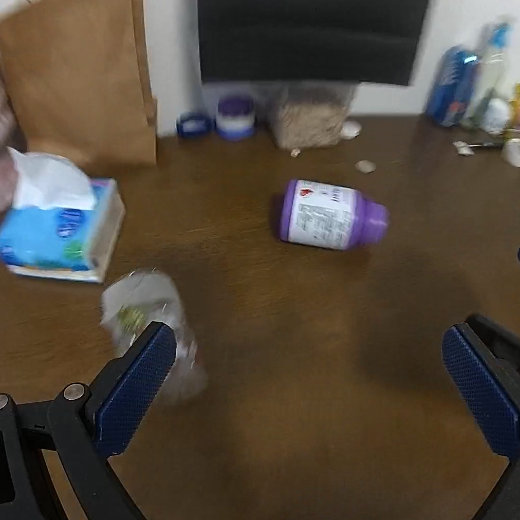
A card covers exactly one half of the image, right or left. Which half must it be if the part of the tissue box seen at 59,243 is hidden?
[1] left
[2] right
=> [1] left
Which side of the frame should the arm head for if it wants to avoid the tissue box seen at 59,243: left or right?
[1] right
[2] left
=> [1] right
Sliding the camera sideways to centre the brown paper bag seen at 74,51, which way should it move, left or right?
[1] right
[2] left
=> [2] left
